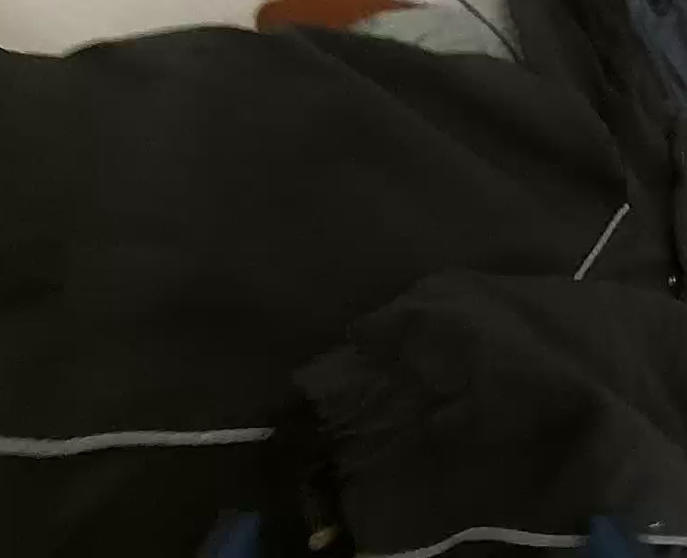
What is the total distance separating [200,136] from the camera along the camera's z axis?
162 millimetres

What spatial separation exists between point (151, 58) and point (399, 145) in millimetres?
90

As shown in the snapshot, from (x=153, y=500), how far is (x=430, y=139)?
14.8 cm

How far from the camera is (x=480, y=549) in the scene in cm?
11.3

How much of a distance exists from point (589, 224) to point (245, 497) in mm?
175

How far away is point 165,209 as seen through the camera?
148mm

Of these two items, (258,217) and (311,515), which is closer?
(311,515)

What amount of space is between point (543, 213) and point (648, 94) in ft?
0.360

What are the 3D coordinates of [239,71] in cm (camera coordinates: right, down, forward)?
(-3.6, -6.9, 17.8)

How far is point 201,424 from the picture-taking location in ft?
0.425

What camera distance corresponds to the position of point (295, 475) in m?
0.134

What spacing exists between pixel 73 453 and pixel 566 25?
0.905ft

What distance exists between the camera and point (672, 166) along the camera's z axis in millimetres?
249

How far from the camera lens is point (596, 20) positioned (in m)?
0.255

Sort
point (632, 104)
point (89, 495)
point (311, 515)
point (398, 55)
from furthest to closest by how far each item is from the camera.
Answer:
point (632, 104)
point (398, 55)
point (311, 515)
point (89, 495)

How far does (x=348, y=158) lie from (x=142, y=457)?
11.0 cm

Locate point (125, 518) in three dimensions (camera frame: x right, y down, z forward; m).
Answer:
(-0.051, 0.051, 0.113)

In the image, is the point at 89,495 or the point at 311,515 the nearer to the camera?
the point at 89,495

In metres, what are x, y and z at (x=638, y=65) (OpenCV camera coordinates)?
(0.146, -0.117, 0.250)

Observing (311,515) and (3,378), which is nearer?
(3,378)

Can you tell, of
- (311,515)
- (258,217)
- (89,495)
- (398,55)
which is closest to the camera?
(89,495)

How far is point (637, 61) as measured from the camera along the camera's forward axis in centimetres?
25.0

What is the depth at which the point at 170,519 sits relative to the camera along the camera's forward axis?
0.118 meters
